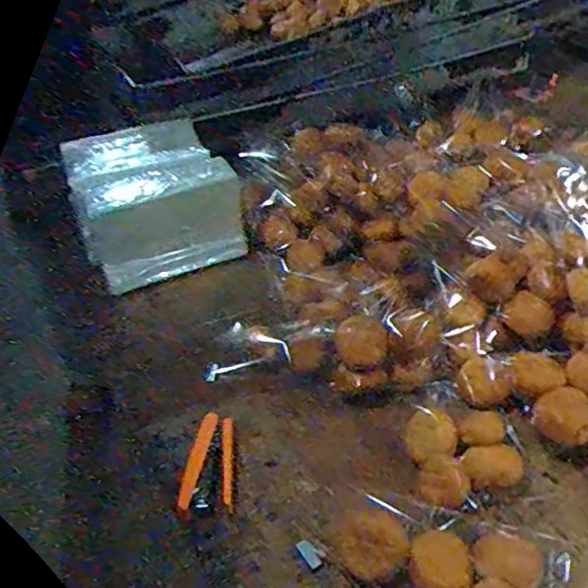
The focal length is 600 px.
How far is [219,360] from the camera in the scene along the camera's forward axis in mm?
628

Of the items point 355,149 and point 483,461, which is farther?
point 355,149

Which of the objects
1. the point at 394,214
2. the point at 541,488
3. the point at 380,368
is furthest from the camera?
the point at 394,214

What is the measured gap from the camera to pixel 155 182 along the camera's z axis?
0.764m

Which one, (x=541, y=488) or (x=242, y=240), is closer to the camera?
(x=541, y=488)

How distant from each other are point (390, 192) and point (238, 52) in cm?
27.1

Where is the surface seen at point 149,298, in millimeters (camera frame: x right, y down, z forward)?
(-187, 6, 771)

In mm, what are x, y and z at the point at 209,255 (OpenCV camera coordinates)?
(-113, -52, 800)

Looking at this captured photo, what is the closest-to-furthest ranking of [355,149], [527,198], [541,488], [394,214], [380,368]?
[541,488] → [380,368] → [527,198] → [394,214] → [355,149]

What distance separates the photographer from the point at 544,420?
521 millimetres

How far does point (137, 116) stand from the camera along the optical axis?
0.741 metres

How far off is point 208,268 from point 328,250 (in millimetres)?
162

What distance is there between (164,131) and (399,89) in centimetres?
35.7

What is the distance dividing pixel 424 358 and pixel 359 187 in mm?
276

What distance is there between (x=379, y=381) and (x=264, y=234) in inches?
11.31

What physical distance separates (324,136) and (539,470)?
0.521 m

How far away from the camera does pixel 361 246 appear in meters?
0.781

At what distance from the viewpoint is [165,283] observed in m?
0.778

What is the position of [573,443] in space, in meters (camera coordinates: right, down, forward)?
(0.240, 0.129, 0.514)

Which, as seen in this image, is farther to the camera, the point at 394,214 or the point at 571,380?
the point at 394,214

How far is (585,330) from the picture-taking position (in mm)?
555

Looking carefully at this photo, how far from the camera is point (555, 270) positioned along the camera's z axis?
62.3 cm

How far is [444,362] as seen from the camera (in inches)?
23.14
